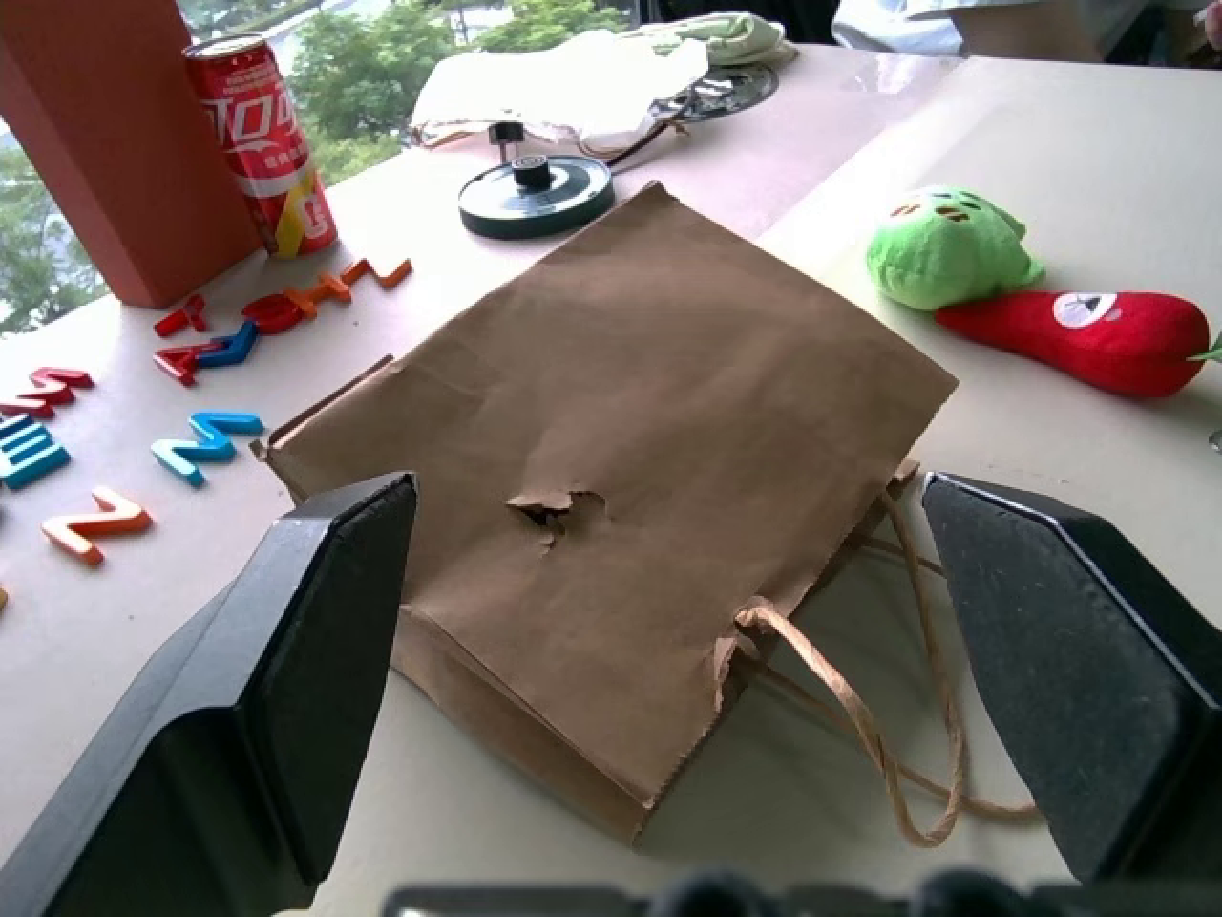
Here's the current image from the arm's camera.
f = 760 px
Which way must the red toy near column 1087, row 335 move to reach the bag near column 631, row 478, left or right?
Left
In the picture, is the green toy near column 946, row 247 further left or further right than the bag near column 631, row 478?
Right
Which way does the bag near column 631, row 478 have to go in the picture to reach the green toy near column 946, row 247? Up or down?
Up
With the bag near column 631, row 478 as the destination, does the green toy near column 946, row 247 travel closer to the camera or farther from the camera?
Closer
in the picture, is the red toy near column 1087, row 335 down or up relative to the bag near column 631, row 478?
Up
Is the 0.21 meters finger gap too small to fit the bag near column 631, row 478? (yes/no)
No
